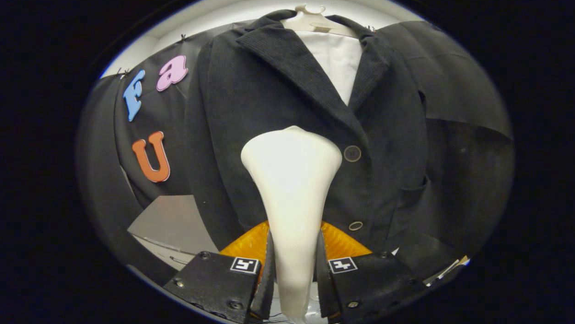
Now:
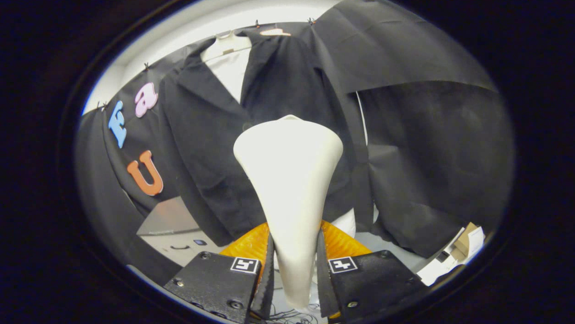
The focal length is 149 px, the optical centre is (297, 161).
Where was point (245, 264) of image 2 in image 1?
on the gripper
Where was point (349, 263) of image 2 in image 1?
on the gripper
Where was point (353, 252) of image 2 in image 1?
on the gripper
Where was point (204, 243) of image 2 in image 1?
hidden
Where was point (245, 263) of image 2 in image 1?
on the gripper
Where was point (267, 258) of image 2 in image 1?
on the gripper
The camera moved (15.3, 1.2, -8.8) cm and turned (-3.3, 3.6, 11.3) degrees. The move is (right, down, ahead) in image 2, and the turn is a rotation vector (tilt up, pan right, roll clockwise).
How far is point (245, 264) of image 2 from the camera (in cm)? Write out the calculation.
Same point in image 1: it moves with the camera, so can't triangulate
Depth by eye ≈ 5.8 cm
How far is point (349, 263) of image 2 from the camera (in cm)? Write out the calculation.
Same point in image 1: it moves with the camera, so can't triangulate
Depth by eye ≈ 5.8 cm
